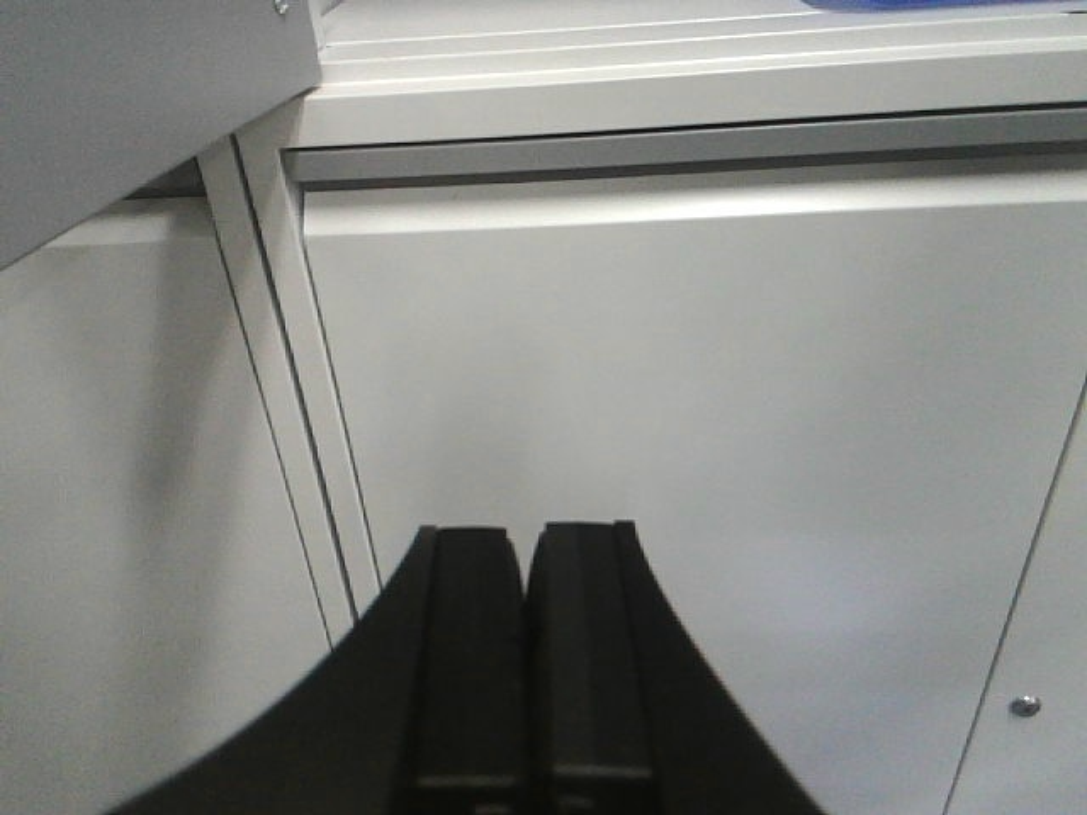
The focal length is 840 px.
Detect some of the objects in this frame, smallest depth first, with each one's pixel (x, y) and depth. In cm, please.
1. white metal cabinet: [831, 410], 46.3 cm
2. white metal cabinet: [157, 593], 57.3 cm
3. white metal cabinet: [1013, 766], 61.6 cm

